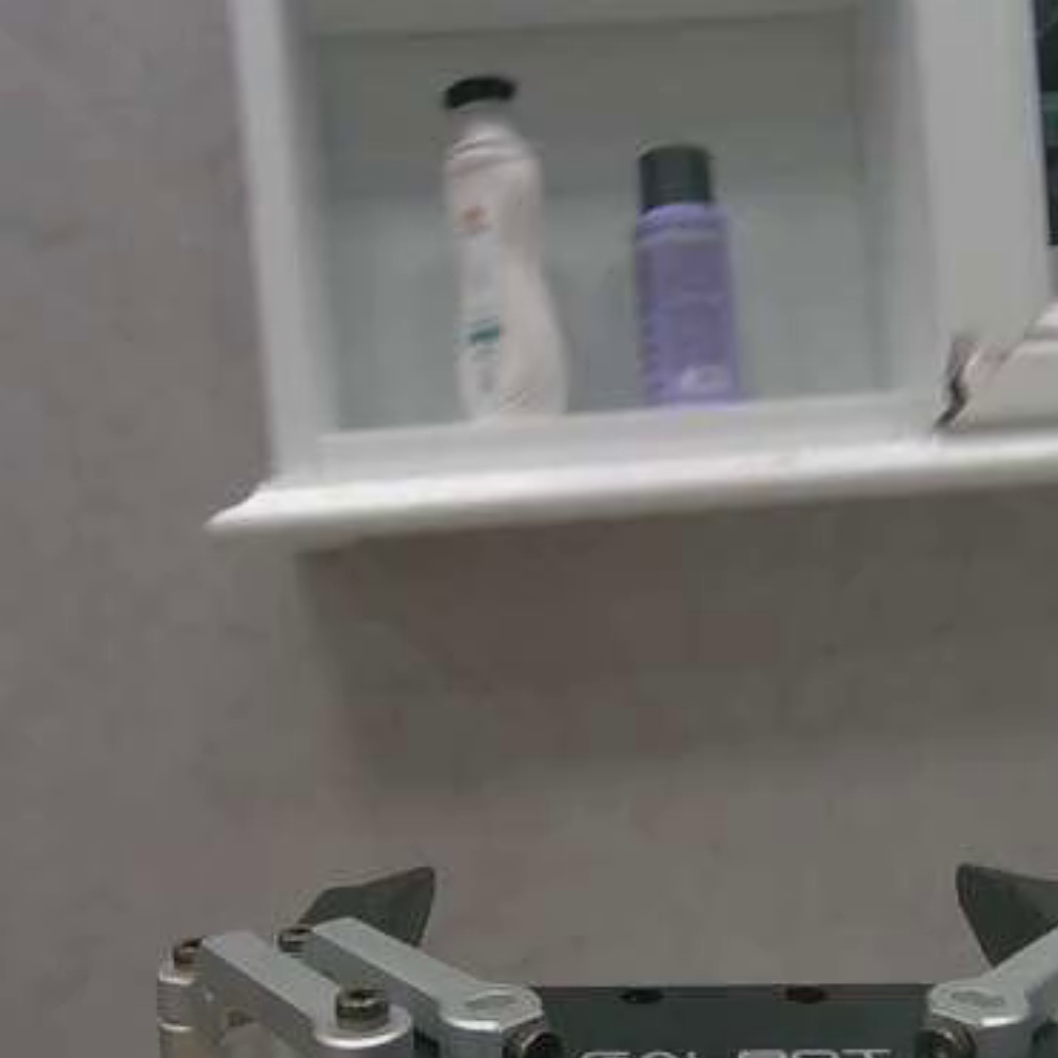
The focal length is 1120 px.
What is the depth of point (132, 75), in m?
0.534
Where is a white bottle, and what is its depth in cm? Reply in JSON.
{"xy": [511, 352], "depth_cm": 47.1}
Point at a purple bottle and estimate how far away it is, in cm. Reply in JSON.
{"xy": [682, 232], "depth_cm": 49.5}
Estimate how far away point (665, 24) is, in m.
0.546
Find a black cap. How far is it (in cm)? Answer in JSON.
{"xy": [677, 172], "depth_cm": 49.8}
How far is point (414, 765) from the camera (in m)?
0.562
